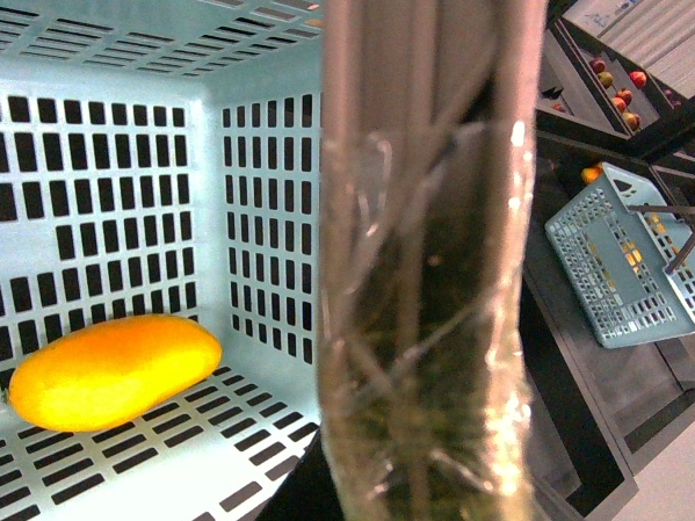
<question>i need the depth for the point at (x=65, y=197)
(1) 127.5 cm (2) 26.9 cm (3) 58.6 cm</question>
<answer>2</answer>
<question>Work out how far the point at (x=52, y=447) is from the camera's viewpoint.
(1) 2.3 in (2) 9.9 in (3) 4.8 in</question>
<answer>2</answer>
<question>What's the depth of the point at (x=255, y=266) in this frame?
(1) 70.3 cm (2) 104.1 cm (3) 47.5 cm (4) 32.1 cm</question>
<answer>4</answer>
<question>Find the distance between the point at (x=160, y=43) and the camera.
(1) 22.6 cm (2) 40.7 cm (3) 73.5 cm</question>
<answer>1</answer>
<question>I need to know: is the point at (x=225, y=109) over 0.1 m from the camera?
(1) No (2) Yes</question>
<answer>2</answer>
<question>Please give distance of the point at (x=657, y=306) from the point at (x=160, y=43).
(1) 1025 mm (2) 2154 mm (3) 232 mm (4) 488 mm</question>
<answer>1</answer>
